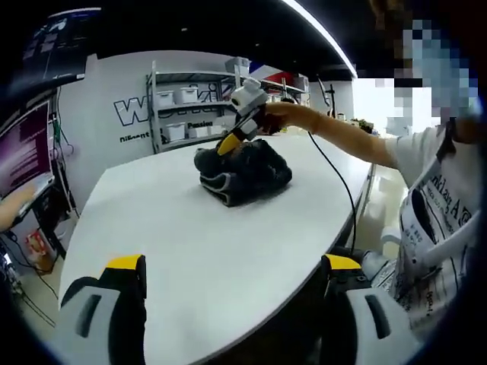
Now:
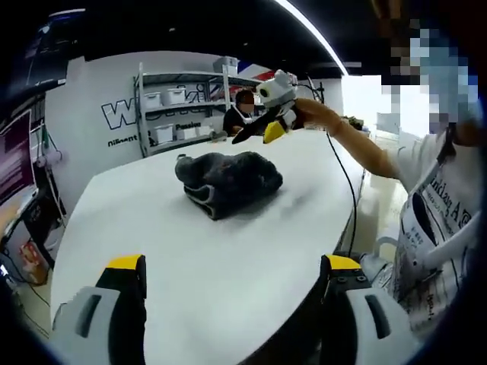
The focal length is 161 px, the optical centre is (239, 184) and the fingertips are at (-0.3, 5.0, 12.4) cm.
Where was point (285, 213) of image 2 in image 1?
[294, 204]
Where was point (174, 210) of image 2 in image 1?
[188, 199]
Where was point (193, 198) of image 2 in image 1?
[208, 187]
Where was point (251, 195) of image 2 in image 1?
[263, 186]
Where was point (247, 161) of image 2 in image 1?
[259, 149]
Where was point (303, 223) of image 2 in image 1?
[310, 213]
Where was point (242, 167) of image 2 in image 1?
[255, 155]
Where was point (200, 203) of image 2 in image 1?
[215, 191]
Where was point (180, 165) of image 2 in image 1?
[199, 155]
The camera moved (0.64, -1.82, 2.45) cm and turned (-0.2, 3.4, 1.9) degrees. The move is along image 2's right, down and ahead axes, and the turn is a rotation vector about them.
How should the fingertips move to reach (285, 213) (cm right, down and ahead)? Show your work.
Match in image 1: (294, 204)
Lens distortion: small
Corrected for the turn = (294, 204) rotated by (0.2, -3.4, -1.9) degrees = (284, 201)
Disparity in y = 201 − 213 = -12 px
Pixels from centre = 201 − 184 = 17 px
Depth = (focal length × move down − pixels from centre × move ahead) / disparity = (161 × (-1.82) − 17 × 2.45) / (-12) = (-293.02 − 41.65) / (-12) = -334.67 / (-12) = 27.9 cm
Right of the camera ≈ 8.3 cm
Down from the camera ≈ 5.2 cm
Offset = (right, down, depth) − fingertips = (8.3, 5.2, 27.9) − (-0.3, 5.0, 12.4) = (8.6, 0.2, 15.5) cm
Would the fingertips close on that exact spot? no
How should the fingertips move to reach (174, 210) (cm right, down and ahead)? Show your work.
Match in image 1: (188, 199)
Lens distortion: small
Corrected for the turn = (188, 199) rotated by (0.2, -3.4, -1.9) degrees = (178, 201)
Disparity in y = 201 − 210 = -9 px, too small to triangulate
Depth ≈ 31.5 cm
Right of the camera ≈ -13.6 cm
Down from the camera ≈ 5.5 cm
Offset = (right, down, depth) − fingertips = (-13.6, 5.5, 31.5) − (-0.3, 5.0, 12.4) = (-13.3, 0.5, 19.1) cm
Would the fingertips close on that exact spot? no
